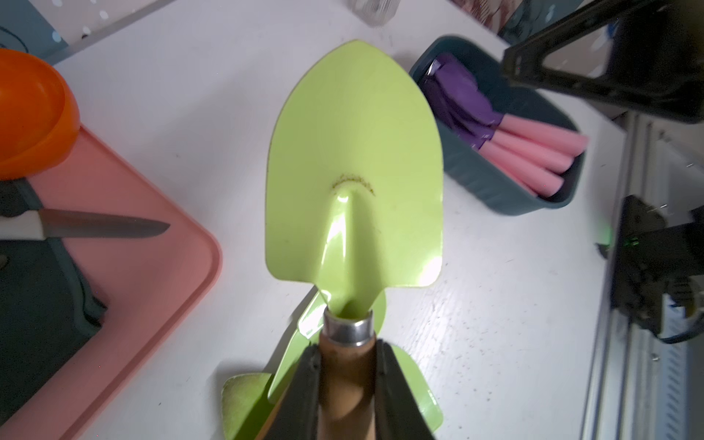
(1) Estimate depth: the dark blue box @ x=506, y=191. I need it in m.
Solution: 0.299
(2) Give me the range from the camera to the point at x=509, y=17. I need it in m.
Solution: 0.512
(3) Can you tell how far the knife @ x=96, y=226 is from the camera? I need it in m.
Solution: 0.230
